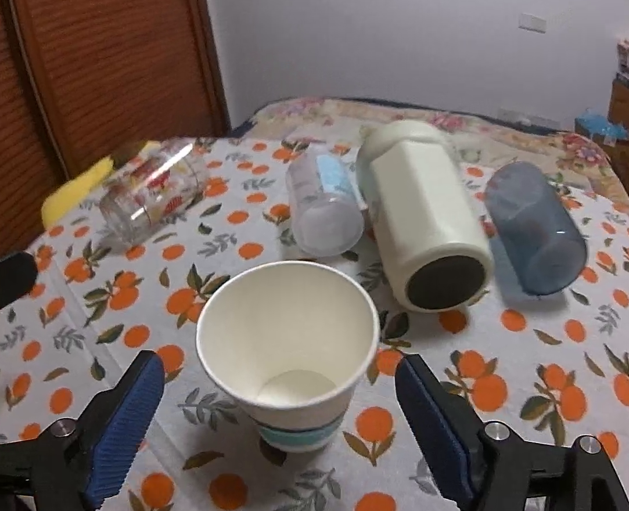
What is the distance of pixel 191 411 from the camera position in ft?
0.619

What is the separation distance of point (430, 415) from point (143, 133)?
1.099 metres

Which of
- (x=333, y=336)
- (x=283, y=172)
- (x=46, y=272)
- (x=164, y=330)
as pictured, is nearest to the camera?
(x=333, y=336)

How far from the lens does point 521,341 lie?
213 millimetres

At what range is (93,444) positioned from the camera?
62 millimetres

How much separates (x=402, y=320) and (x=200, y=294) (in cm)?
14.8

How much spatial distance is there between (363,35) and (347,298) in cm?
210.5

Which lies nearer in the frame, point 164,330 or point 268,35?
point 164,330

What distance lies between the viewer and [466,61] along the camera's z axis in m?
1.710

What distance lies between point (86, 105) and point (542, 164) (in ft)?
4.436

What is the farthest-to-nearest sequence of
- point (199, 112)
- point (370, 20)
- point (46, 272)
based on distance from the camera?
point (370, 20)
point (199, 112)
point (46, 272)

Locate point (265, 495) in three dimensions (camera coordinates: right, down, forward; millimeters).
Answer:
(-22, 123, 152)

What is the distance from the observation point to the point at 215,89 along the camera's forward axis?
1264 mm

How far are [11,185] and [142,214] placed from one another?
61.0 cm

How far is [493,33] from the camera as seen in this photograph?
1.540 meters

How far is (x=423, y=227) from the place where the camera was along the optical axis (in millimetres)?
204

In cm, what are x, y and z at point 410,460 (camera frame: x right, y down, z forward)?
(5.3, 10.8, 16.3)

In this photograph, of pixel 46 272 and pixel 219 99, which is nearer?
pixel 46 272

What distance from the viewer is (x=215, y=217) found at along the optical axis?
1.104 ft

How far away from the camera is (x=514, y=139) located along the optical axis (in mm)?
1111

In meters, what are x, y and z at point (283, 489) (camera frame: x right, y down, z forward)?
(-0.013, 0.120, 0.155)

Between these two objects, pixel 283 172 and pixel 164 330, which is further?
pixel 283 172

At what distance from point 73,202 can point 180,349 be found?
0.480m
